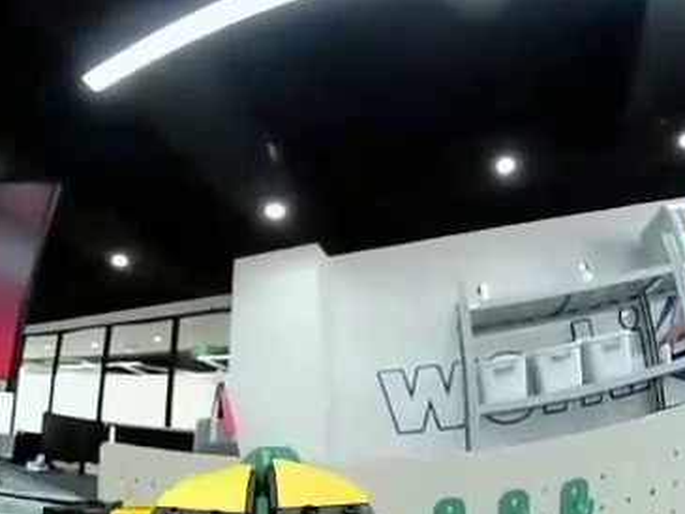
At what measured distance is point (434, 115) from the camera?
2.458m

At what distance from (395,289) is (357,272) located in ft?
1.097

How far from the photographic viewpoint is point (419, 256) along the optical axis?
3.008 meters

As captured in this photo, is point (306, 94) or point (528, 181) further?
point (528, 181)

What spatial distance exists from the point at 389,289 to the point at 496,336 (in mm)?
868

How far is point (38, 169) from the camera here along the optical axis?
2.505m

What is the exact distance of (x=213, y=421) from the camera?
2428mm

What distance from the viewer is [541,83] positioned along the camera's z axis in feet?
7.160

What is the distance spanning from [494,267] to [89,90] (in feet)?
9.135

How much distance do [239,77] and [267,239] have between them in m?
1.566

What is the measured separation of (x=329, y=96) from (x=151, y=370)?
3.265 metres

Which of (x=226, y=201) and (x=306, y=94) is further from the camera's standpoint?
(x=226, y=201)

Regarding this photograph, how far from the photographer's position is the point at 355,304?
296.7 centimetres

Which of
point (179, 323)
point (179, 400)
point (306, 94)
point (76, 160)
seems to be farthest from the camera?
point (179, 323)

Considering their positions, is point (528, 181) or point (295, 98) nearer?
point (295, 98)

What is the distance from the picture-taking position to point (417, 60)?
2117 mm

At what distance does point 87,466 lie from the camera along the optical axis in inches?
81.88

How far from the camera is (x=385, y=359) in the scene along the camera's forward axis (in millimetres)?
2727

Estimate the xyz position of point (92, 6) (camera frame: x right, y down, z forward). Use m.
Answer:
(-1.300, -1.470, 1.579)

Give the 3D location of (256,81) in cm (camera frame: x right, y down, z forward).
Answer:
(-48.0, -107.1, 220.0)

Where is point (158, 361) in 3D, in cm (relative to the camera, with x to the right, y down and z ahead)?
(-191.5, 110.5, 375.9)

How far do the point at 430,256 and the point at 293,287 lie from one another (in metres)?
1.064

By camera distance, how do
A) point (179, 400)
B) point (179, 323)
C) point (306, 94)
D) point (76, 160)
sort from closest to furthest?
point (306, 94)
point (76, 160)
point (179, 400)
point (179, 323)
